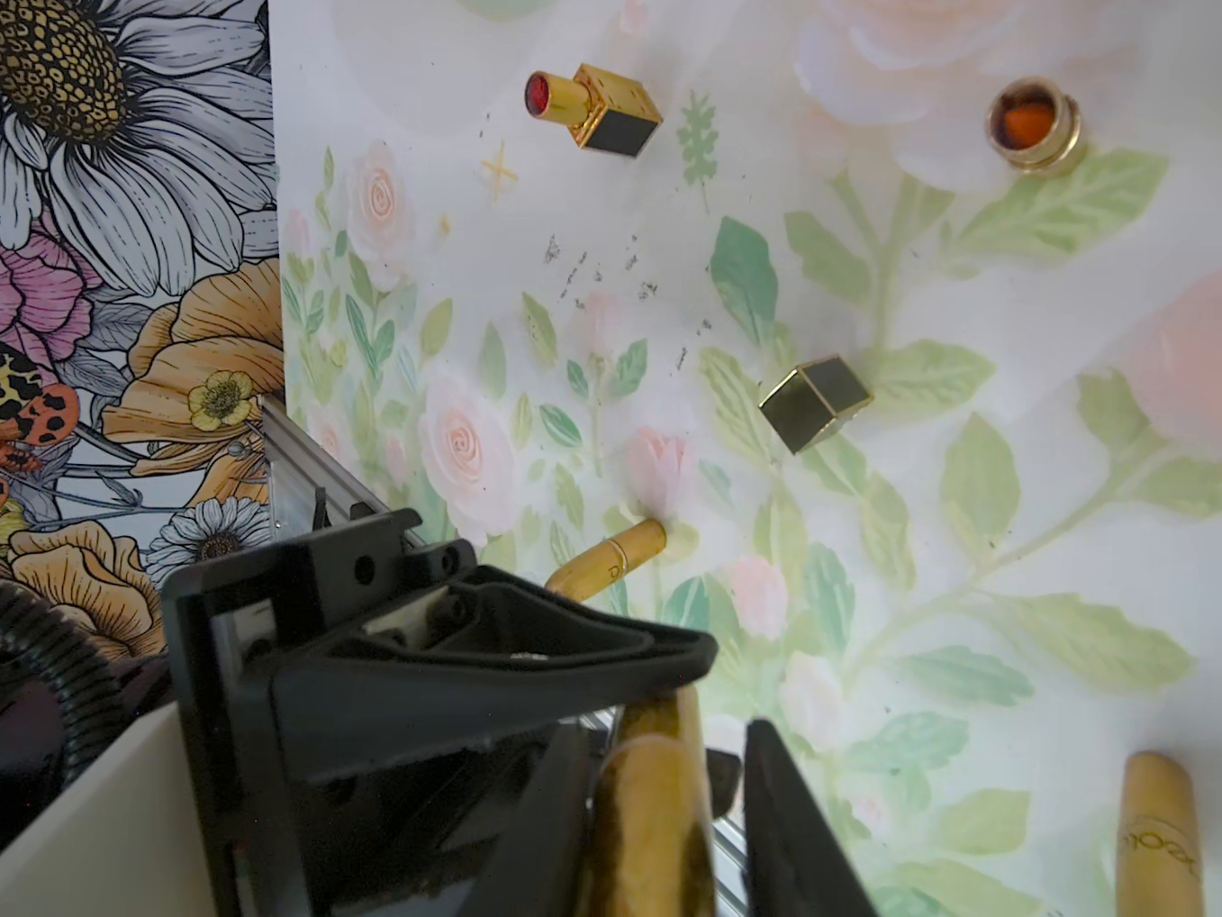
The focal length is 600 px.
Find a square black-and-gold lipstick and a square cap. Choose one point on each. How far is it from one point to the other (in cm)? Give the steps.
Square black-and-gold lipstick: at (592, 109), depth ≈ 25.7 cm
Square cap: at (816, 403), depth ≈ 21.7 cm
Gap in the image plane ≈ 14.4 cm
Depth gap = 25.7 - 21.7 = 4.0 cm
Straight-line distance = √(gap in the image plane² + depth gap²) = √(14.4² + 4.0²) = 14.9 cm
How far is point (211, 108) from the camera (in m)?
0.533
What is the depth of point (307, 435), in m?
0.592
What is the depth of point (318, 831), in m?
0.123
